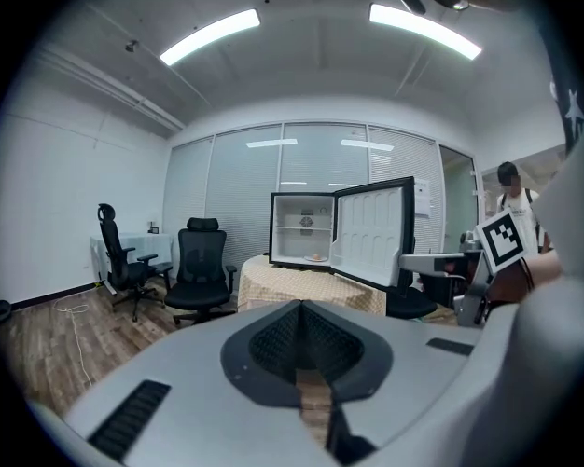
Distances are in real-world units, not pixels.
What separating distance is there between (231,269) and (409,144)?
8.429 ft

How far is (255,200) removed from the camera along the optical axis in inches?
67.65

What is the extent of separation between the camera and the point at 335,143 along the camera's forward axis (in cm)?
152.6

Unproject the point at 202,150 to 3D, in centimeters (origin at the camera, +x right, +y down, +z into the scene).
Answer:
(-143.9, -133.1, 186.2)

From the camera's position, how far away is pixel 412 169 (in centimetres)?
136.7

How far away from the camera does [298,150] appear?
1608 millimetres

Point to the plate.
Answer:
(317, 258)

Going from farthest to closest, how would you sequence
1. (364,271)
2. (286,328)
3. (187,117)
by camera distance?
(187,117) → (364,271) → (286,328)

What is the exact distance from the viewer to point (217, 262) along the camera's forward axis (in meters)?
1.388

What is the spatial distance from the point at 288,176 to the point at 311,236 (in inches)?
37.07

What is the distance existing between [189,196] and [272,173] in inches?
55.37

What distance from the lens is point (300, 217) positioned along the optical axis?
3.478 feet

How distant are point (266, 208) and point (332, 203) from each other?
1024 millimetres

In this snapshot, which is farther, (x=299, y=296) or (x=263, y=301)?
(x=263, y=301)

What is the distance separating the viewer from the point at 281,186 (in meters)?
1.659

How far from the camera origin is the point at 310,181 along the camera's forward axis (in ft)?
5.233

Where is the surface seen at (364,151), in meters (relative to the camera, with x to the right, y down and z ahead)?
(0.883, -1.011, 1.468)

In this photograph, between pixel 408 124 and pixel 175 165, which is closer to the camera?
pixel 408 124
